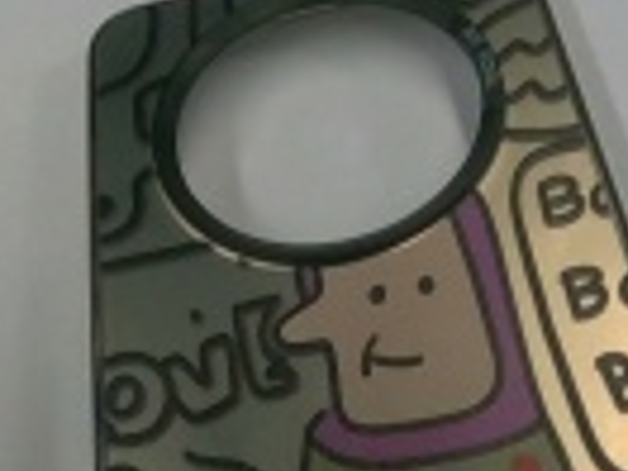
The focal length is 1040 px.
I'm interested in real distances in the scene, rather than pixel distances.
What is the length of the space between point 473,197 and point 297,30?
5.6cm

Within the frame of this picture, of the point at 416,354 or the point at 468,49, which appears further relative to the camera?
the point at 468,49

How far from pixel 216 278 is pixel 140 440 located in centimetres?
2.6

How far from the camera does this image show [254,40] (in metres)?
0.189

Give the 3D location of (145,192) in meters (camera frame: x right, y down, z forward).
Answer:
(-0.026, -0.007, 0.162)

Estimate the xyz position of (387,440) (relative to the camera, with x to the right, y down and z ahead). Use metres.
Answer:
(0.010, 0.027, 0.134)

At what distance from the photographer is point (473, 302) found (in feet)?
0.465

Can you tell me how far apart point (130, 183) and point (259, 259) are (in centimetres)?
2.7

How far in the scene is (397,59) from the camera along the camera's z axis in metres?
0.181

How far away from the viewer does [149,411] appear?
142 mm

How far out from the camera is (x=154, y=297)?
0.497ft

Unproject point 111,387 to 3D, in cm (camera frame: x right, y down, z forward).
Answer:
(-2.8, 2.2, 14.5)

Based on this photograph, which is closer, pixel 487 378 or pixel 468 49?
pixel 487 378

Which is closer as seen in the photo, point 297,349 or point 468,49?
point 297,349

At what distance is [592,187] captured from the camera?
149 millimetres

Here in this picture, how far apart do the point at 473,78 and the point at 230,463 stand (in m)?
0.079

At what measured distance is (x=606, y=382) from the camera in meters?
0.133

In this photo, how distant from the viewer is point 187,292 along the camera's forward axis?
5.94 inches

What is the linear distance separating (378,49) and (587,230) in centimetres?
5.6

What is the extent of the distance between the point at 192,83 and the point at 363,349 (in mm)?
60

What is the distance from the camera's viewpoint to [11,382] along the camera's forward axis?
160 mm
